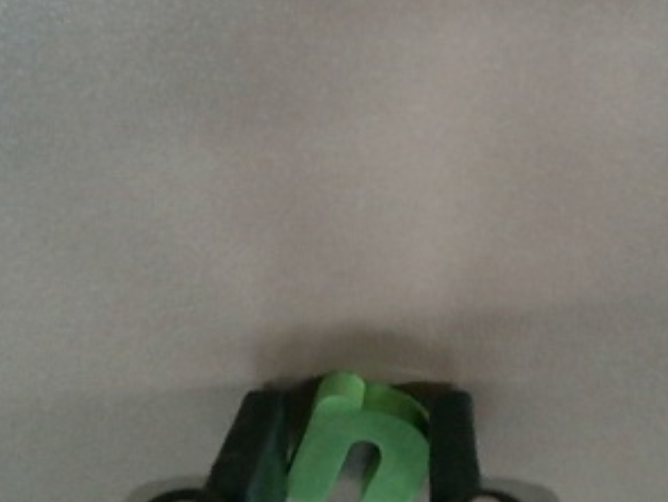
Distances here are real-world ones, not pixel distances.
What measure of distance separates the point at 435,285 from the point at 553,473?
4.4 cm

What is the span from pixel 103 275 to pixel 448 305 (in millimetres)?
61

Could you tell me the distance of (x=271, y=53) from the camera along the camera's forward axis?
14.2 cm

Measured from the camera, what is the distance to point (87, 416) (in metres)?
0.171

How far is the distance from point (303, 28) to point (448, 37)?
0.92 inches

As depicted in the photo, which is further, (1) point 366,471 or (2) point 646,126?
(1) point 366,471

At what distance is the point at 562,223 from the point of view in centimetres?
14.8

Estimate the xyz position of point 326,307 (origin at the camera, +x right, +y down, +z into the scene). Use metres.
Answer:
(-0.001, 0.010, 0.158)

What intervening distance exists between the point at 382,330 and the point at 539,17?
0.061 meters

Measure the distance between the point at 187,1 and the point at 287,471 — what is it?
0.085m

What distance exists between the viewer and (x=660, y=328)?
0.503 feet

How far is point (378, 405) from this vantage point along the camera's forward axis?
6.23 inches

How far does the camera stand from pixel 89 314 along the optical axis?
0.534ft

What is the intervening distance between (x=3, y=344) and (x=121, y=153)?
0.143 feet

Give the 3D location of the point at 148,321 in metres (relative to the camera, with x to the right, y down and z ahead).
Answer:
(-0.032, 0.012, 0.162)

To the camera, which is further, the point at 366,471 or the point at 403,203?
the point at 366,471

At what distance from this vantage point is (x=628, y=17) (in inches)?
5.26

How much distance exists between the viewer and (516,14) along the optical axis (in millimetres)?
135

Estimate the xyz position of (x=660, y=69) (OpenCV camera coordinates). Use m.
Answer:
(0.053, -0.029, 0.136)

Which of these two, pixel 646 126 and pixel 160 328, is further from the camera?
pixel 160 328

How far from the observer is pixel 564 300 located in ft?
0.503
